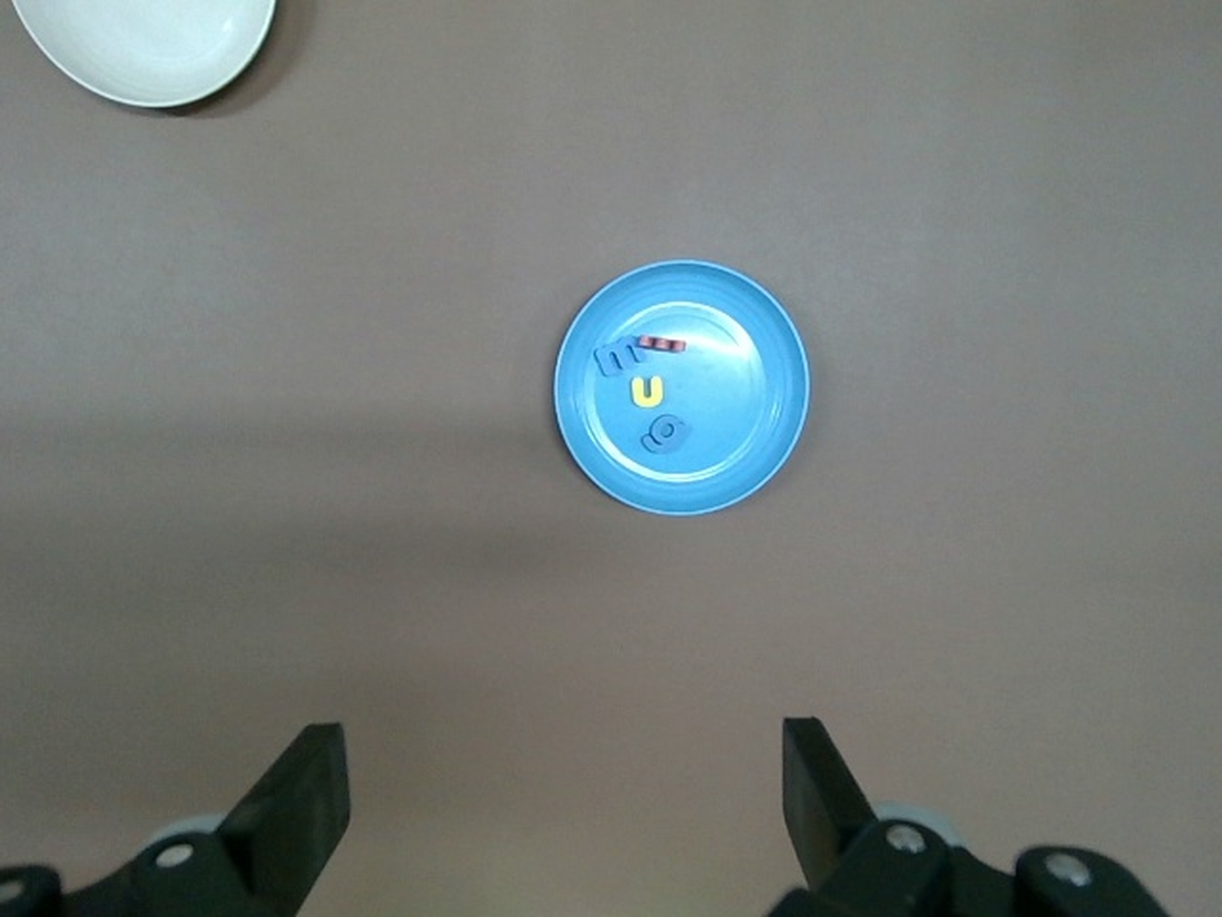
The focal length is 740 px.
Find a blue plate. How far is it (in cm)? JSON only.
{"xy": [684, 425], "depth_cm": 59.4}
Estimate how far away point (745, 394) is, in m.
0.590
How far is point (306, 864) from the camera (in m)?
0.129
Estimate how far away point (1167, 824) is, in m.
0.650
